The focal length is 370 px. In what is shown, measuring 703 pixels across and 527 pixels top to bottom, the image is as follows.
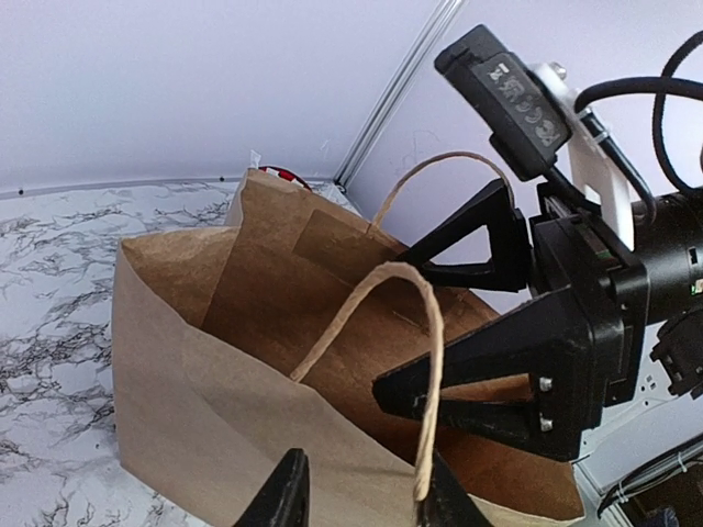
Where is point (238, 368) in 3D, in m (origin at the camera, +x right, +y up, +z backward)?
(-0.044, -0.036, -0.128)

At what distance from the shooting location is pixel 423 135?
0.807 m

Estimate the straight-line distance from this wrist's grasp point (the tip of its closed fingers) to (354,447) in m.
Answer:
0.039

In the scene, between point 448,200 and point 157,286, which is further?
point 448,200

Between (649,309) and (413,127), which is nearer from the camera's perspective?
(649,309)

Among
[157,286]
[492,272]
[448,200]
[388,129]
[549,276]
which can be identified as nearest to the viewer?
[549,276]

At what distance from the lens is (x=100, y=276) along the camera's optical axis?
427 mm

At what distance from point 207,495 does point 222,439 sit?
0.124 meters

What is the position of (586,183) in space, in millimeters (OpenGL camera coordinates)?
(90, 34, -125)

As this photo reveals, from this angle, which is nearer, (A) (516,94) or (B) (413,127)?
(A) (516,94)

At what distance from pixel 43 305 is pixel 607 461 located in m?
1.002

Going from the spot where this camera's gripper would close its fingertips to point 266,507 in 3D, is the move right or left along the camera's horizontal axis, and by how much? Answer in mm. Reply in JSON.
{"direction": "left", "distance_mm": 20}

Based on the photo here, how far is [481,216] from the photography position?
0.190m

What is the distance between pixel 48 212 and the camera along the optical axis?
438 millimetres

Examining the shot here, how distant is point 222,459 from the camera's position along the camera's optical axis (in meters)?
0.182

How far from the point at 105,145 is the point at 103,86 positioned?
11.2 centimetres

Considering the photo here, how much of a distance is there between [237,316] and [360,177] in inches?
28.93

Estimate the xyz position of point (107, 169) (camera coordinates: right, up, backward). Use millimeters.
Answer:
(-451, 181, -544)

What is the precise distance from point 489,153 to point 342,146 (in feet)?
1.215

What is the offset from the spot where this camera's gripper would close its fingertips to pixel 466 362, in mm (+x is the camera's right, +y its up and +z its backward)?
(31, 25, -13)

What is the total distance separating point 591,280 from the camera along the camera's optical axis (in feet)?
0.318

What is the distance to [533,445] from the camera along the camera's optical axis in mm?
112

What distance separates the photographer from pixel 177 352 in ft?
0.448

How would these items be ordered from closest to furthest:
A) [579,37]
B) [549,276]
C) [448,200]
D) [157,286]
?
1. [549,276]
2. [157,286]
3. [579,37]
4. [448,200]

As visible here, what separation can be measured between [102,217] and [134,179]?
0.137 metres

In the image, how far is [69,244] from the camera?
1.406 feet

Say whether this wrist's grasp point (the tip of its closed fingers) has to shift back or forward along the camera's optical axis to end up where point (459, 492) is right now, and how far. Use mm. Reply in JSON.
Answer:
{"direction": "back", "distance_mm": 25}
